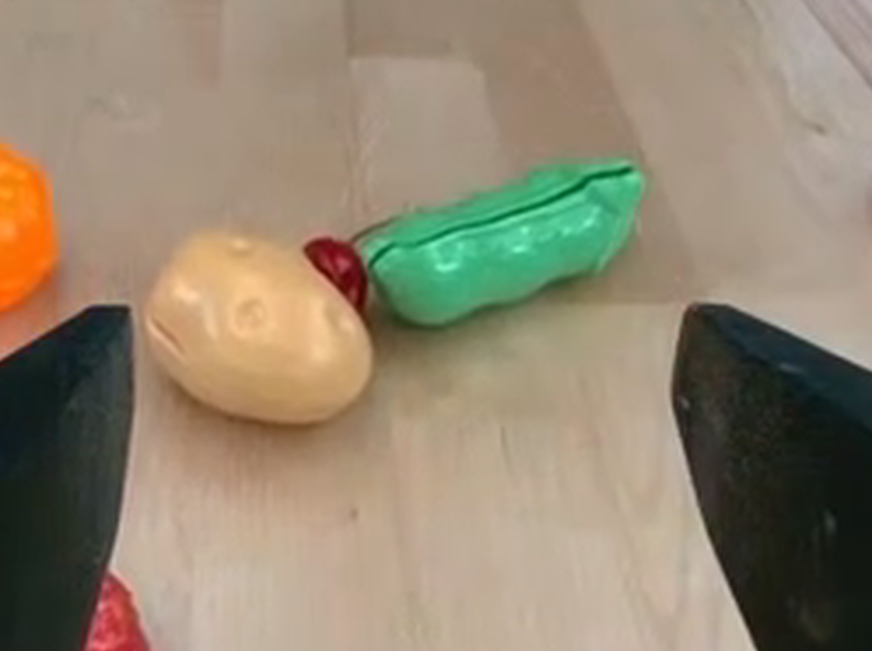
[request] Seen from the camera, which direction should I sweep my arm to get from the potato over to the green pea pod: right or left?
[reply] right
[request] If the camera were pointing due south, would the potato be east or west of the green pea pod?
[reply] east
